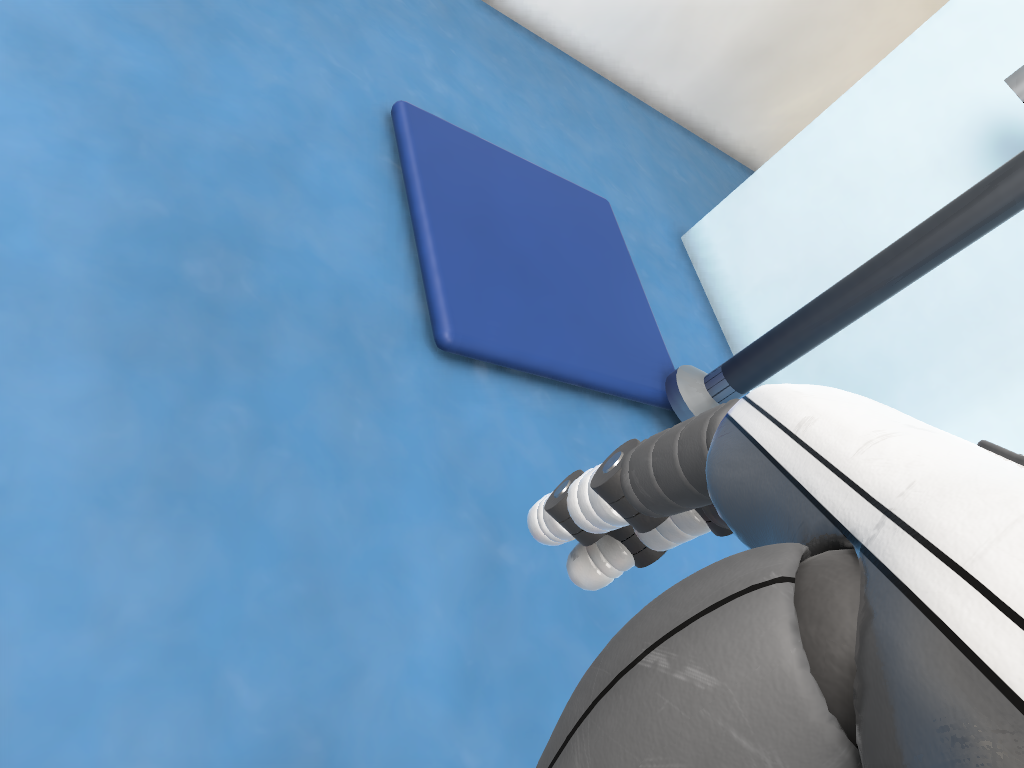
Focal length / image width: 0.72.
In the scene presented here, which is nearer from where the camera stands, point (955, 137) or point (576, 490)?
point (576, 490)

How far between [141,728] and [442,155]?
54.1 cm

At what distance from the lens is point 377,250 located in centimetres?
61.0

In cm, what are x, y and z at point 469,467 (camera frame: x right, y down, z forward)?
(-3.1, 6.0, 54.0)

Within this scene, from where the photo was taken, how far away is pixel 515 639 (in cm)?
48.1

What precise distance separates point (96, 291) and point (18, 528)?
150 millimetres

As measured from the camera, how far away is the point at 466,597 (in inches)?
18.70

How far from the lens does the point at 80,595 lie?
0.342 metres

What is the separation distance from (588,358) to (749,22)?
2.655 feet

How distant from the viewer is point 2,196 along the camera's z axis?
427 mm

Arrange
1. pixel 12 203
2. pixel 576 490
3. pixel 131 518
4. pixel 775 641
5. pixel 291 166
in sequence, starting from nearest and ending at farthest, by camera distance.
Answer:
1. pixel 775 641
2. pixel 576 490
3. pixel 131 518
4. pixel 12 203
5. pixel 291 166

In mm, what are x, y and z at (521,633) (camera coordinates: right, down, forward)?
(6, 162, 487)

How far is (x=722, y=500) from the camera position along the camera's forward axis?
4.52 inches

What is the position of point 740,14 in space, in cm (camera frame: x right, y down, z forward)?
(35.7, -57.7, 117.0)

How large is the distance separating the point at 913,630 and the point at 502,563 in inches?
18.02

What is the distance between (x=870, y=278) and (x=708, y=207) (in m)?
0.597

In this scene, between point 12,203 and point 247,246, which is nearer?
point 12,203

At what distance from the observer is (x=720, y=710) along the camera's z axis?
3.02 inches

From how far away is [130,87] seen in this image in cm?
53.8

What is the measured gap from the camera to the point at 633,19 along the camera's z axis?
113.8cm

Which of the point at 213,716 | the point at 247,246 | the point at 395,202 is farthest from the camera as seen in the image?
the point at 395,202

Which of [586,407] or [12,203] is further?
[586,407]

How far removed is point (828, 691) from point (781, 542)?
1.01 inches
